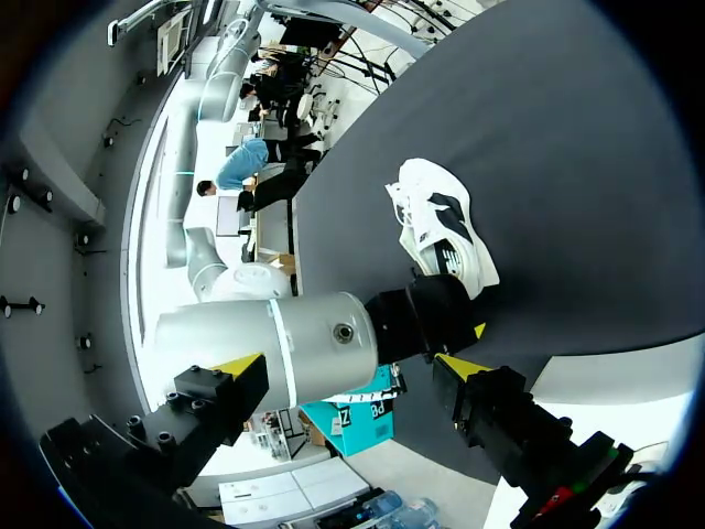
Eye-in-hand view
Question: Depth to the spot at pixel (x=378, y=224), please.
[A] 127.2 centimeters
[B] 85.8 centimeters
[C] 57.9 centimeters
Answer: [C]

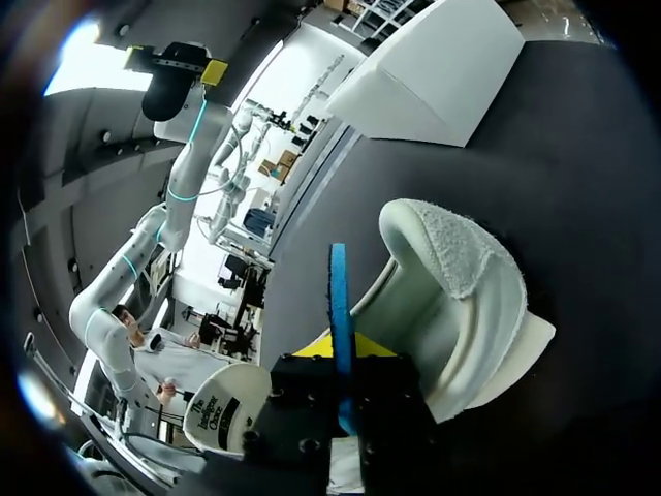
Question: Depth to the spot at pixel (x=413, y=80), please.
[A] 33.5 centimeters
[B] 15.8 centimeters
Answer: [B]

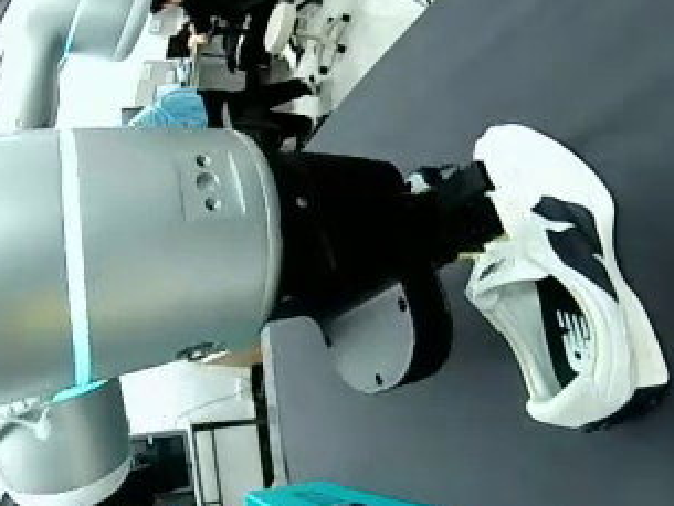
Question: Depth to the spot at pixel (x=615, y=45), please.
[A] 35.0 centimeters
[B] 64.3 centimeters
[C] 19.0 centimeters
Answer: [A]

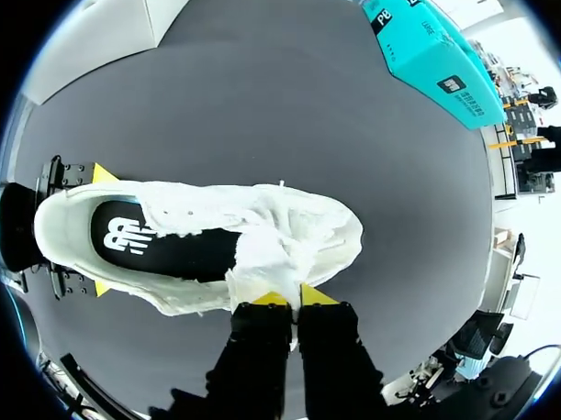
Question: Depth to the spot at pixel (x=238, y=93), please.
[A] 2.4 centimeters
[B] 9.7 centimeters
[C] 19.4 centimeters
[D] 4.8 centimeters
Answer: [C]

